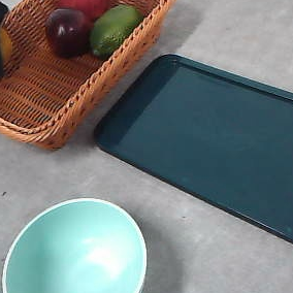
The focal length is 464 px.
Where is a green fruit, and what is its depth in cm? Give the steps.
Pixel: (113, 29)
Edges: (91, 50), (134, 7)
Span in the image = sqrt((134 - 91)^2 + (50 - 7)^2) = 61 px
Real span: about 7.6 cm
Depth = focal length * real span / span in the image = 464 * 7.6 / 61 = 57.8 cm
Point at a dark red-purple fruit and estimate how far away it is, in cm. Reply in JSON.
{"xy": [67, 29], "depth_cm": 57.2}
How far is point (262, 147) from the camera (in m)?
0.480
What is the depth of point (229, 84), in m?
0.544
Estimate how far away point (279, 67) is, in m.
0.552
